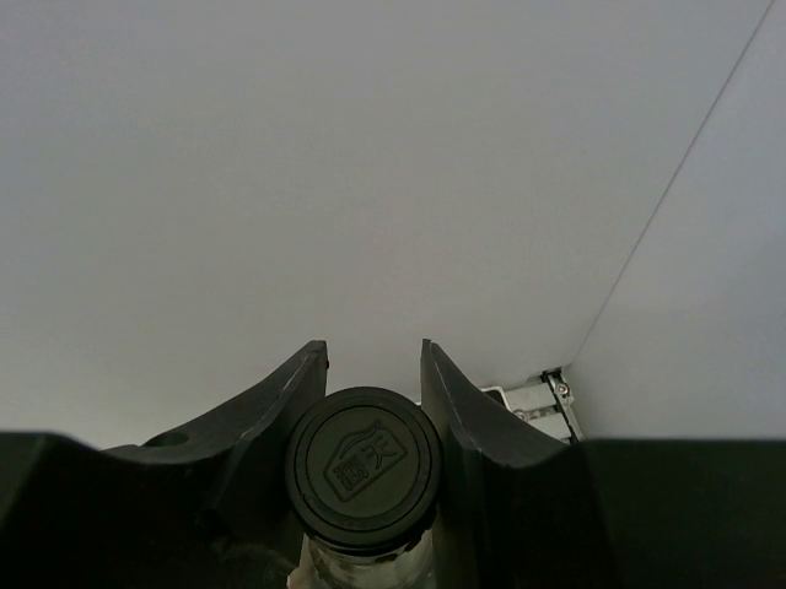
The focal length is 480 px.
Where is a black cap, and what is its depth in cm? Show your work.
Location: (364, 457)
Opposite edges: (362, 388), (362, 554)
Size in pixels = 554 − 388 = 166 px
Real size ≈ 2.9 cm
Depth = focal length × real size / size in pixels = 480 × 2.9 / 166 = 8.4 cm
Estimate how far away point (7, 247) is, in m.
0.20
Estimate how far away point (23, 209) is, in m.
0.19
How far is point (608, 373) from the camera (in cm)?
36.1
